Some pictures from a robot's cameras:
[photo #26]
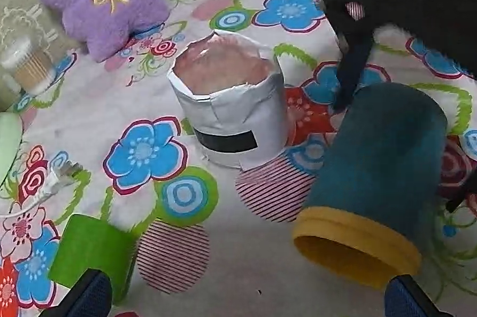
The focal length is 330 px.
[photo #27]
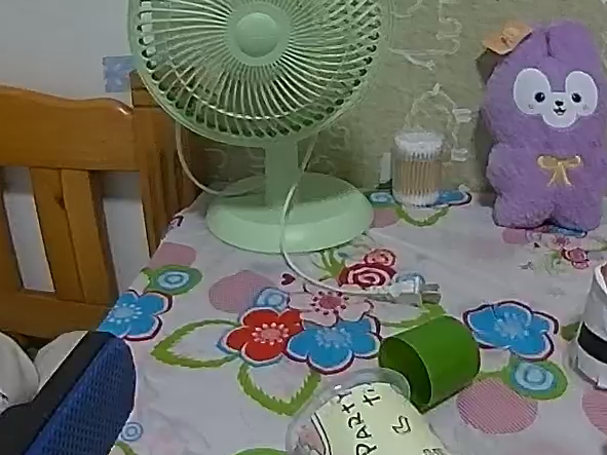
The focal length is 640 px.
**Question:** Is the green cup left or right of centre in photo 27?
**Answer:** right

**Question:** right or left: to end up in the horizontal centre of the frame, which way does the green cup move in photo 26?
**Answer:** right

